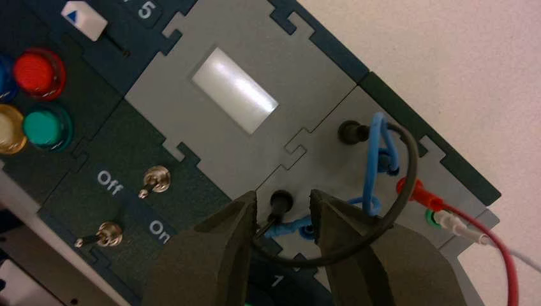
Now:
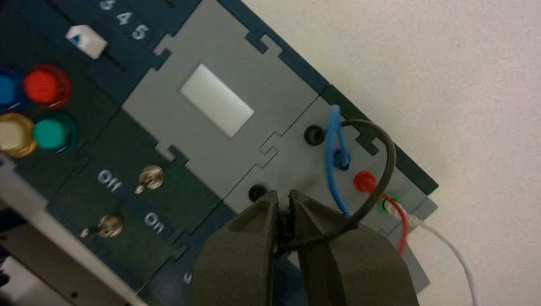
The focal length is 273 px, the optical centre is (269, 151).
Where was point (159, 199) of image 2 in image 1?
[165, 205]
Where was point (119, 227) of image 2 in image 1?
[119, 237]
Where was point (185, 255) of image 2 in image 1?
hidden
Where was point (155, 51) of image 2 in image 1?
[165, 33]
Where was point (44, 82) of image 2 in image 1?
[36, 68]
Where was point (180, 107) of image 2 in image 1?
[192, 98]
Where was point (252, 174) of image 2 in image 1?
[275, 178]
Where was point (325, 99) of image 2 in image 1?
[363, 89]
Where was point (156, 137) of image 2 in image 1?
[163, 133]
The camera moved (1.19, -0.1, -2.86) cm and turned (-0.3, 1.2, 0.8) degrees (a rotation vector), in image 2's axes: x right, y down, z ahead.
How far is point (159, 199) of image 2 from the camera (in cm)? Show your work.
In image 1: (165, 205)
Lens distortion: small
With the camera's turn undone = (165, 205) rotated by (0.3, -1.2, -0.8) degrees = (159, 205)
Disparity in y = 205 - 199 = 6 px, too small to triangulate
Depth by eye ≈ 20.1 cm
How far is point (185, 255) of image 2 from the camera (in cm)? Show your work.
In image 1: hidden, so can't triangulate
Depth by eye ≈ 20.4 cm
